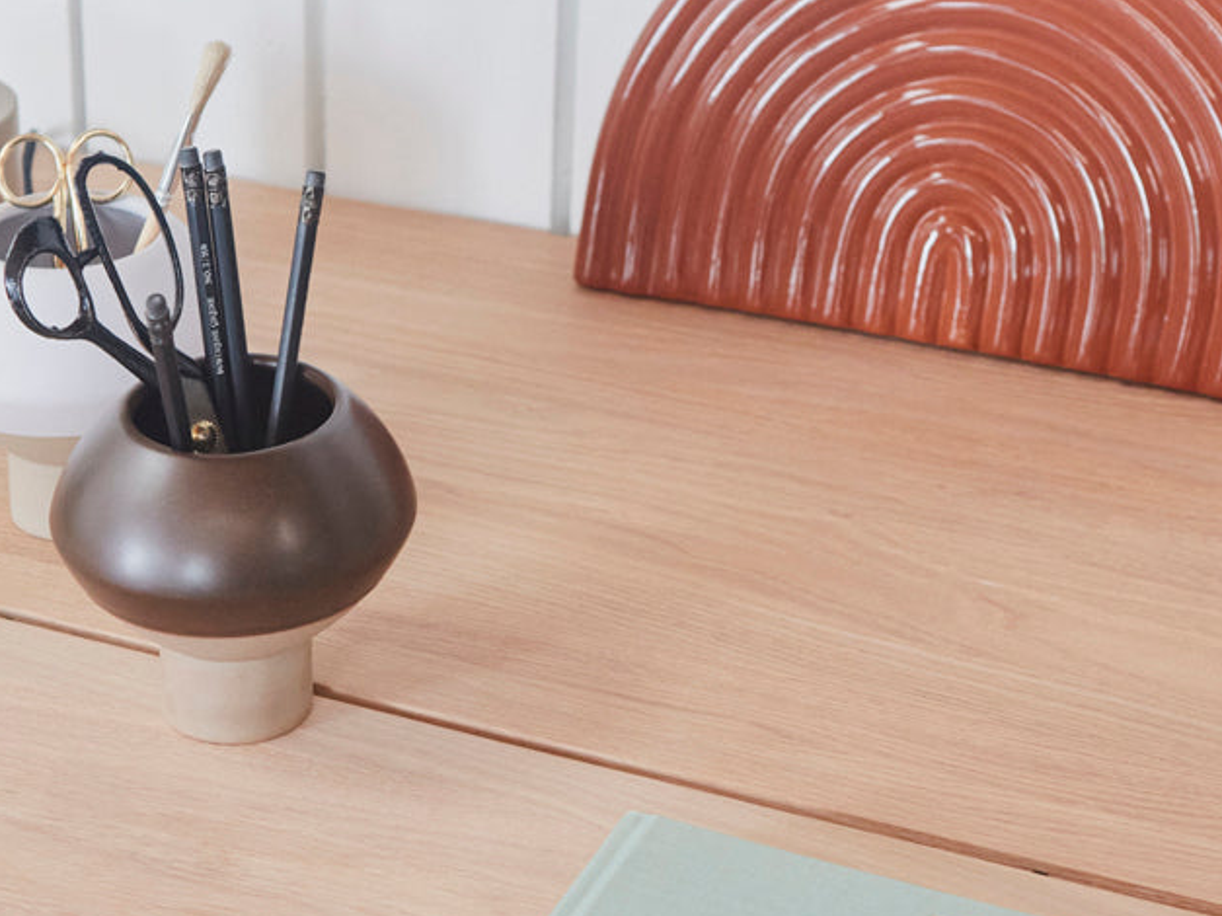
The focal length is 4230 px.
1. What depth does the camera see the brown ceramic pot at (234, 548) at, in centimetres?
That's 132.9 centimetres.
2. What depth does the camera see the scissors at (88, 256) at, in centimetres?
That's 145.0 centimetres.
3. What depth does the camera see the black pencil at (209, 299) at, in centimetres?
That's 136.8 centimetres.
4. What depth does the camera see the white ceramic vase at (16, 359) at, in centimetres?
That's 145.3 centimetres.
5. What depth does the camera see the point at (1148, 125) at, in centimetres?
That's 160.8 centimetres.
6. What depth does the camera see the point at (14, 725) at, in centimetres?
That's 140.2 centimetres.
